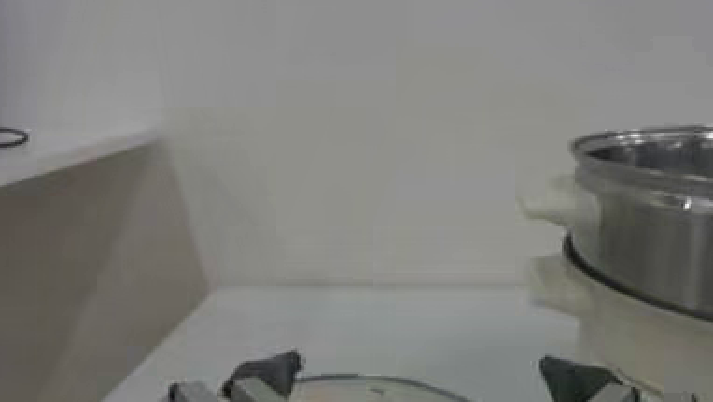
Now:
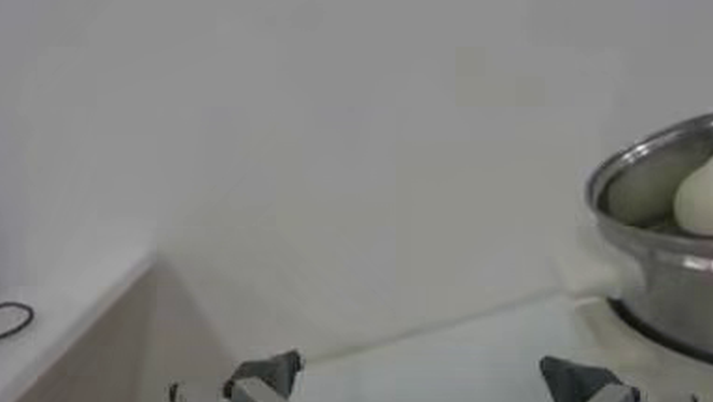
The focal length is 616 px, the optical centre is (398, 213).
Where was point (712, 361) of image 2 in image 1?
[649, 300]
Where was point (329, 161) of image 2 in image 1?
[347, 93]
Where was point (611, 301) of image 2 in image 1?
[572, 248]
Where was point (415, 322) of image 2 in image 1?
[383, 272]
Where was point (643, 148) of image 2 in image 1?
[637, 137]
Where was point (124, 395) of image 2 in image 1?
[87, 263]
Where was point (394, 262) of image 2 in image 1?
[381, 208]
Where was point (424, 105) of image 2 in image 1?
[451, 65]
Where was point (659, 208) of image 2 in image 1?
hidden
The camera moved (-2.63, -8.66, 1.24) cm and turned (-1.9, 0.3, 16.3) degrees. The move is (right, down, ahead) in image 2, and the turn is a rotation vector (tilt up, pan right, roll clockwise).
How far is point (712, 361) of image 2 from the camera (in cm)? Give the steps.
In image 1: (649, 300)
Lens distortion: small
Corrected for the turn = (649, 300) rotated by (1.9, -0.3, -16.3) degrees = (656, 206)
Parallax in y = 206 - 361 = -155 px
Pixels from centre = 206 - 213 = -7 px
Depth = (focal length * move down - pixels from centre * move ahead) / parallax = (616 * (-8.66) - (-7) * 1.24) / (-155) = (-5334.56 - (-8.68)) / (-155) = -5325.88 / (-155) = 34.4 cm
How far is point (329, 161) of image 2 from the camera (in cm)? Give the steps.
In image 1: (347, 93)
Lens distortion: small
Corrected for the turn = (347, 93) rotated by (1.9, -0.3, -16.3) degrees = (309, 92)
Parallax in y = 92 - 161 = -69 px
Pixels from centre = 92 - 213 = -121 px
Depth = (focal length * move down - pixels from centre * move ahead) / parallax = (616 * (-8.66) - (-121) * 1.24) / (-69) = (-5334.56 - (-150.04)) / (-69) = -5184.52 / (-69) = 75.1 cm
